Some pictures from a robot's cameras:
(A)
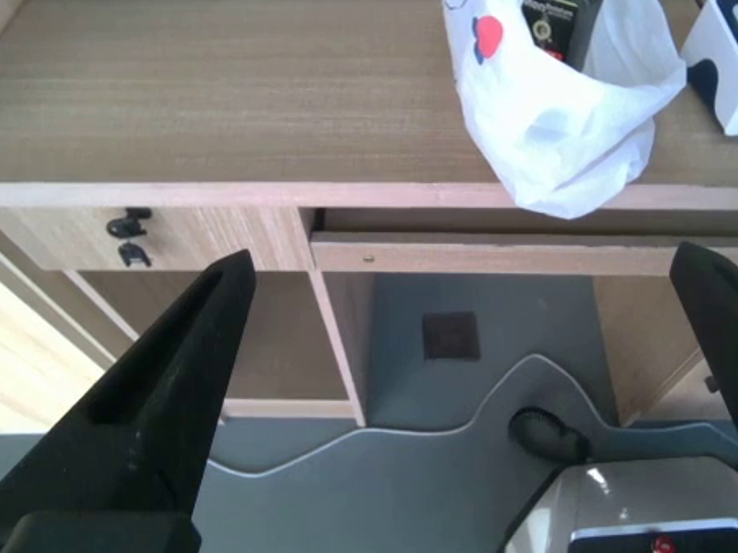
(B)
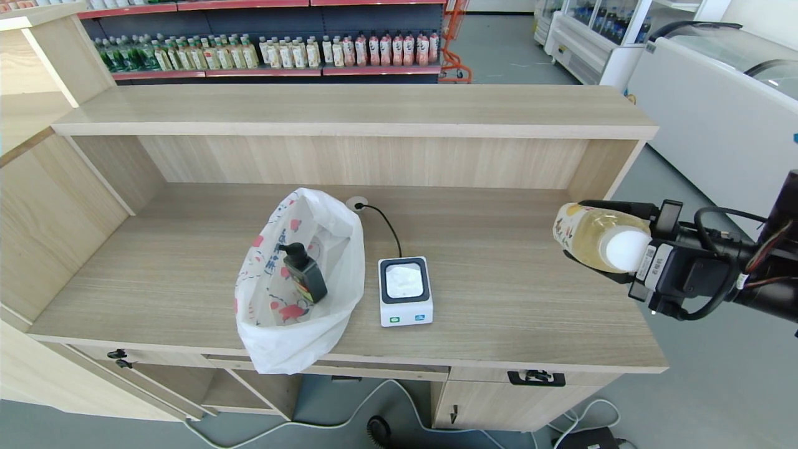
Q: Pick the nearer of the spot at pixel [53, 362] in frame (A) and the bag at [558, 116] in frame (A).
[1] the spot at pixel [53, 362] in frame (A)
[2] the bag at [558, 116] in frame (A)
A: 2
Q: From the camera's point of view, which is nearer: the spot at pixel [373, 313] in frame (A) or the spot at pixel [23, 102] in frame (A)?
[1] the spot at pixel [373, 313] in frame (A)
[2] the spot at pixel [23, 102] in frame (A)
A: 2
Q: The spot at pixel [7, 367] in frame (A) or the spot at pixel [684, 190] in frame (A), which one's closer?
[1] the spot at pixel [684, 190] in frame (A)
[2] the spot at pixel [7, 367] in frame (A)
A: 1
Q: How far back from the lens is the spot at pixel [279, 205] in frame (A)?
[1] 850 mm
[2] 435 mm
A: 2
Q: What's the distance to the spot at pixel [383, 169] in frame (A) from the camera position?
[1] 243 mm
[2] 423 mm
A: 2
